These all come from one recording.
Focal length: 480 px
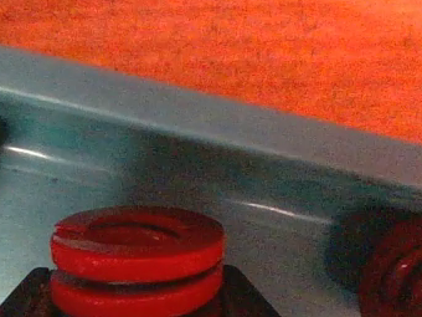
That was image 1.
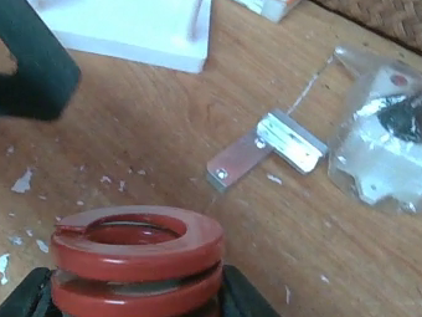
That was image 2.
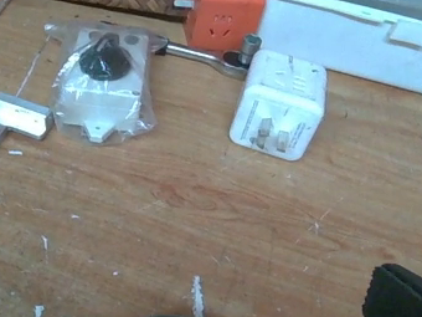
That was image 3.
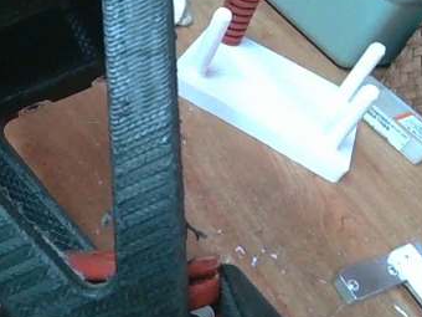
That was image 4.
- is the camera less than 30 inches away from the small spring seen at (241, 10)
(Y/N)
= Y.
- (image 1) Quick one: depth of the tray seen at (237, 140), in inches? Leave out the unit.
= 2.3
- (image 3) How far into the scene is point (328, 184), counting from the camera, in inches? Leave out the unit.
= 14.8
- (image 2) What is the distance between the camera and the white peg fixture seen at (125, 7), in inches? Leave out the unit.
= 14.6
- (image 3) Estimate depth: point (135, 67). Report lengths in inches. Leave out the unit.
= 13.9
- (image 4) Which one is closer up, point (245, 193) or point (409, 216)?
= point (245, 193)
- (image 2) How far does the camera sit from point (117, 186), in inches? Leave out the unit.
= 11.5
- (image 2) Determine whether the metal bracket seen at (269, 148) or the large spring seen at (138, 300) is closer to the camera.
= large spring
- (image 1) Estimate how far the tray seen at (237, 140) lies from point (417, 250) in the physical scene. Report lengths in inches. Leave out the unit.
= 3.3
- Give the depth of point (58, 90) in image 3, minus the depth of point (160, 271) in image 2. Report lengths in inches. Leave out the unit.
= 10.0
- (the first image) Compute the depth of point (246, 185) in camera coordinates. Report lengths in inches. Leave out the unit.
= 4.8
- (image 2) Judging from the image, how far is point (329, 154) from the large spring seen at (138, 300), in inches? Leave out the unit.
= 10.7
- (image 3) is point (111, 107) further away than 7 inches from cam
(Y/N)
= Y.
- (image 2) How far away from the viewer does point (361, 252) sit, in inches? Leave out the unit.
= 12.1
